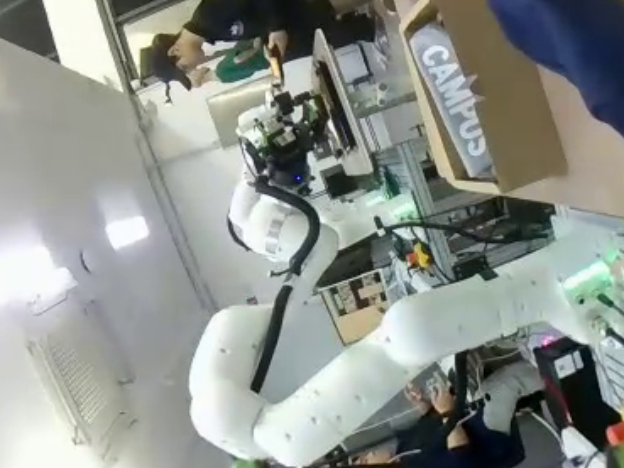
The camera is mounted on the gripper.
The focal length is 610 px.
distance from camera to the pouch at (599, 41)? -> 0.383 m.
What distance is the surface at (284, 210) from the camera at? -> 1.140 m.
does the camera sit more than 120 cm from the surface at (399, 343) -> Nope.
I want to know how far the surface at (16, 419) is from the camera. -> 2.143 m.
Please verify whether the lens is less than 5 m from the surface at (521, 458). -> Yep.
